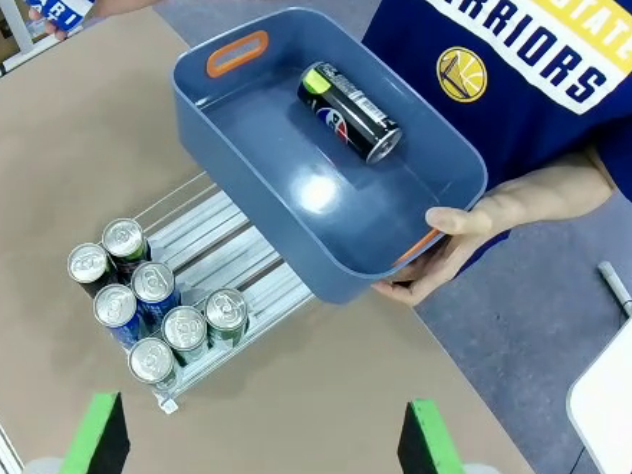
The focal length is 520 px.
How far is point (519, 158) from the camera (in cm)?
55.2
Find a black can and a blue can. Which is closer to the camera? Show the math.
Black can: at (339, 105), depth ~ 50.9 cm
Blue can: at (117, 313), depth ~ 58.3 cm
Compare the depths: 50.9 < 58.3
Closer: black can
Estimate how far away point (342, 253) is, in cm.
50.2
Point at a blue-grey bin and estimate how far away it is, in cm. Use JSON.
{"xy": [344, 217], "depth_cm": 51.6}
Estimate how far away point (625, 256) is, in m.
1.801
